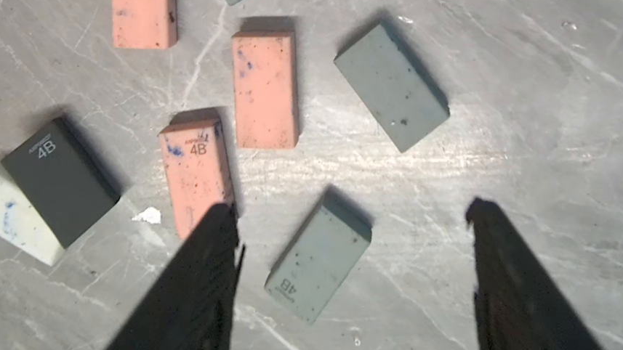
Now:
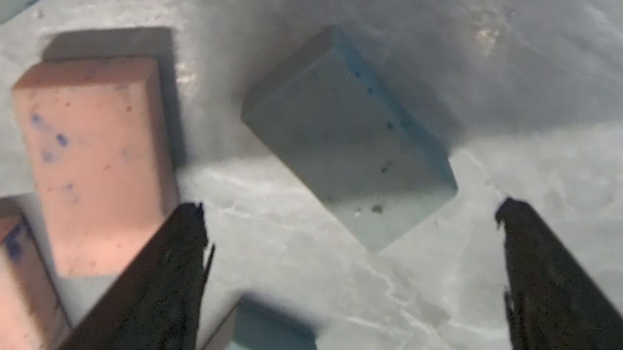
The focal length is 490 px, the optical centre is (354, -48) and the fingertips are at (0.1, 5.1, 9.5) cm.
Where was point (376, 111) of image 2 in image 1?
[402, 63]
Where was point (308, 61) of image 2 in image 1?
[367, 33]
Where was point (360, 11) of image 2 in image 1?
[395, 12]
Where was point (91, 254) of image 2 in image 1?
[254, 134]
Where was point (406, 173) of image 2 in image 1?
[419, 101]
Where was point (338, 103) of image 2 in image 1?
[382, 56]
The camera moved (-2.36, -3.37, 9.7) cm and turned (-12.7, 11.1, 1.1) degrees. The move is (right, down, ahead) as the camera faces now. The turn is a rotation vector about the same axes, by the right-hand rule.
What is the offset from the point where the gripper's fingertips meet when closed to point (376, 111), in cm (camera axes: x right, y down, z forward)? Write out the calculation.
In image 1: (402, 63)
Lens distortion: small
Corrected for the turn = (402, 63) rotated by (12.7, -11.1, -1.1) degrees = (307, -48)
Shift in y = -48 − 111 = -159 px
Pixels from centre = -48 − (-48) = 0 px
Depth = (focal length × move down − pixels from centre × move ahead) / shift = (490 × (-3.37) − 0 × 9.7) / (-159) = (-1651.3 − 0) / (-159) = -1651.3 / (-159) = 10.4 cm
Right of the camera ≈ 0.5 cm
Down from the camera ≈ 3.2 cm
Offset = (right, down, depth) − fingertips = (0.5, 3.2, 10.4) − (0.1, 5.1, 9.5) = (0.4, -1.9, 0.9) cm
Between the fingers? no
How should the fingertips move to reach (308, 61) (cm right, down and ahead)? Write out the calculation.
In image 1: (367, 33)
Lens distortion: small
Corrected for the turn = (367, 33) rotated by (12.7, -11.1, -1.1) degrees = (272, -76)
Shift in y = -76 − 61 = -137 px
Pixels from centre = -76 − (-48) = -28 px
Depth = (focal length × move down − pixels from centre × move ahead) / shift = (490 × (-3.37) − (-28) × 9.7) / (-137) = (-1651.3 − (-271.6)) / (-137) = -1379.7 / (-137) = 10.1 cm
Right of the camera ≈ -1.0 cm
Down from the camera ≈ 2.1 cm
Offset = (right, down, depth) − fingertips = (-1.0, 2.1, 10.1) − (0.1, 5.1, 9.5) = (-1.1, -3.0, 0.6) cm
Between the fingers? no
